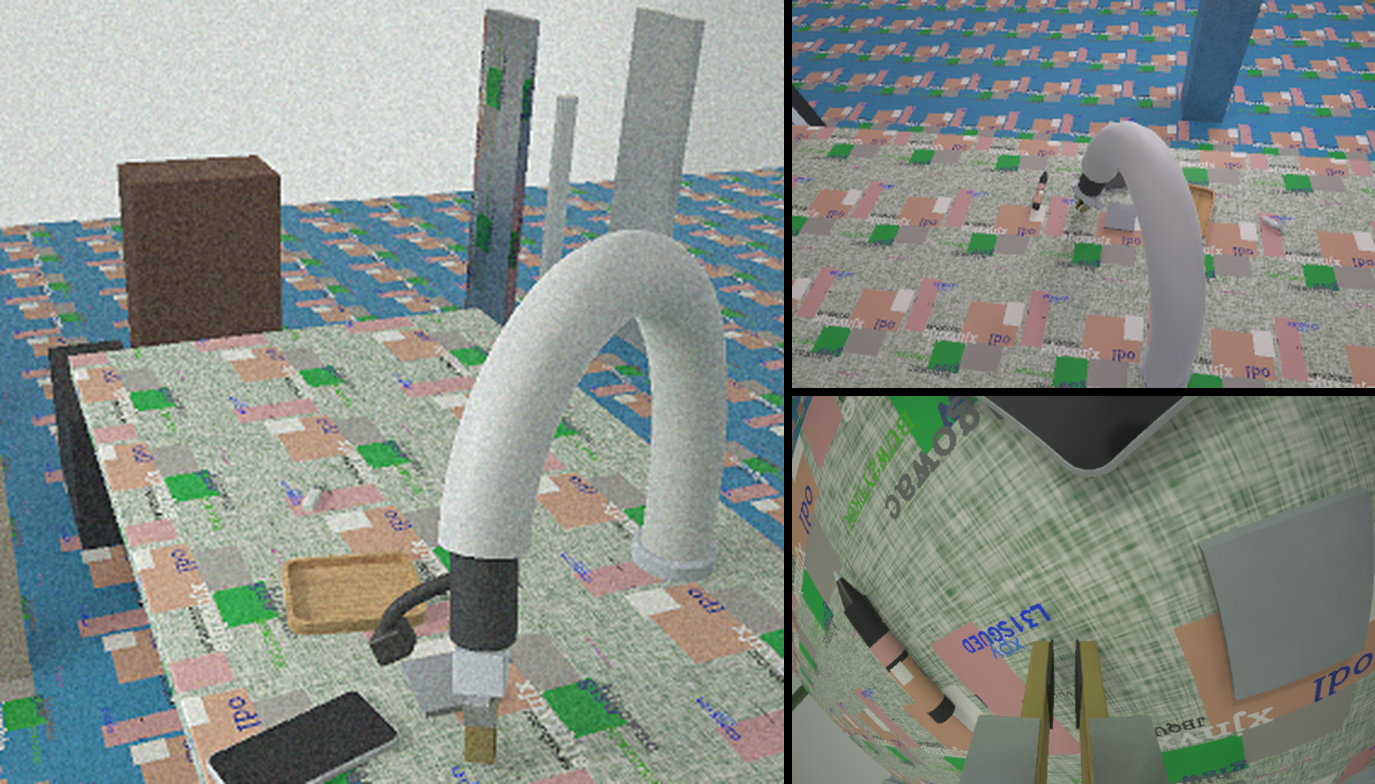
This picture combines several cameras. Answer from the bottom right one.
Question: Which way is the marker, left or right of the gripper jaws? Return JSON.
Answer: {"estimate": "left"}

